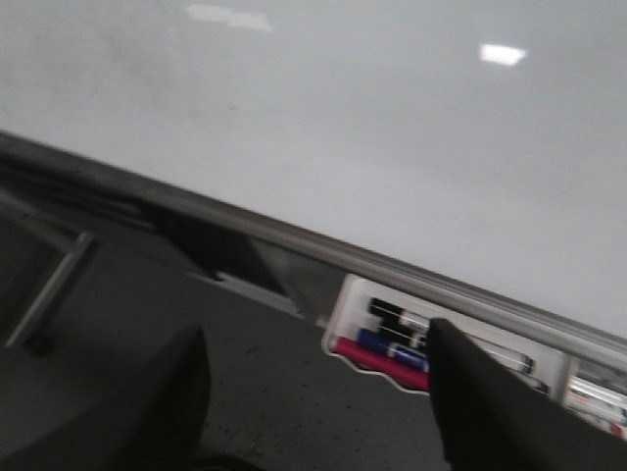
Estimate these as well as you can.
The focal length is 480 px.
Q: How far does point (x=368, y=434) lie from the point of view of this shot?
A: 1045 millimeters
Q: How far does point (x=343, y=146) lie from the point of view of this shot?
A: 286 millimeters
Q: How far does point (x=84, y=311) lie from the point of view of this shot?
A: 1316 millimeters
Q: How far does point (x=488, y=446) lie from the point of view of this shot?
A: 81 millimeters
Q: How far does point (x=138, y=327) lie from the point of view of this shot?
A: 1266 millimeters
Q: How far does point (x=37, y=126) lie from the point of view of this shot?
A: 396 millimeters
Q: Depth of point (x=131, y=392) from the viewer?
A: 83 millimeters
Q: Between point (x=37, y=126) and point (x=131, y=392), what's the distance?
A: 386 millimeters
